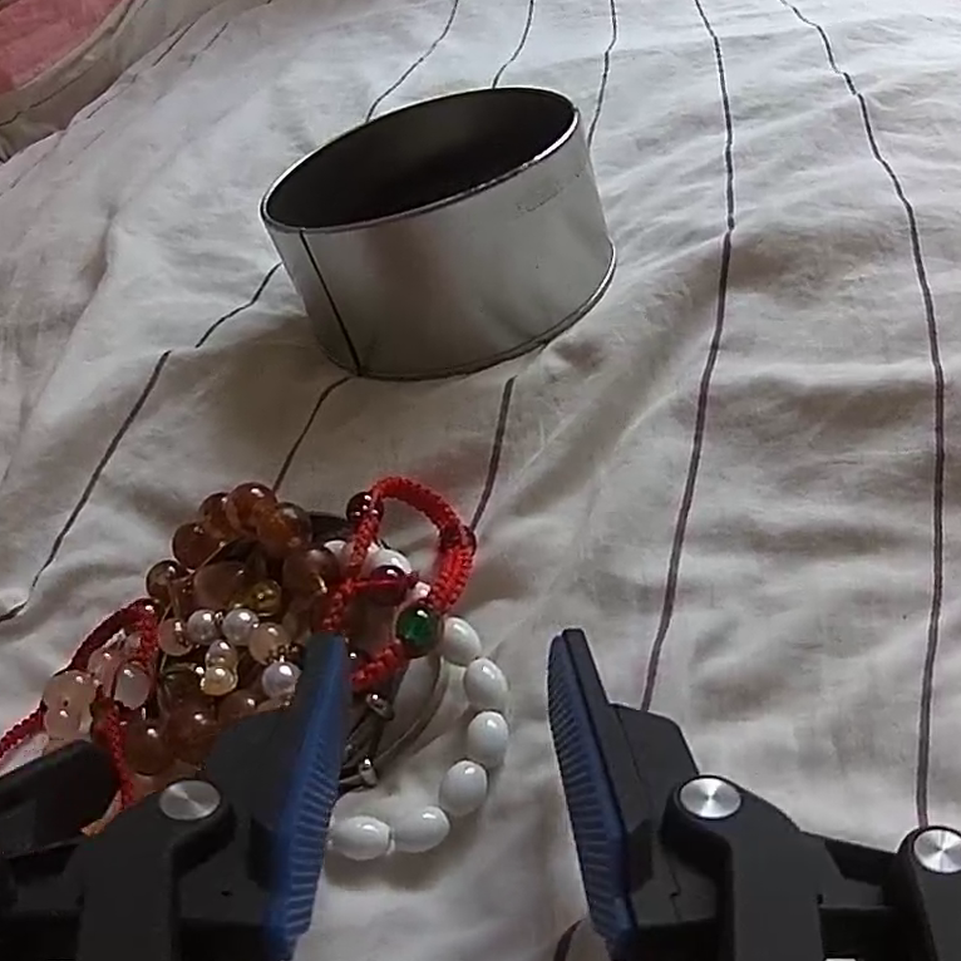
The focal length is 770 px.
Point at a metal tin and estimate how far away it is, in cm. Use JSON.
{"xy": [442, 240], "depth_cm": 18.5}
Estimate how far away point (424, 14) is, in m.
0.472
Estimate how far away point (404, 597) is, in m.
0.142
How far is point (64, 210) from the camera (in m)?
0.341
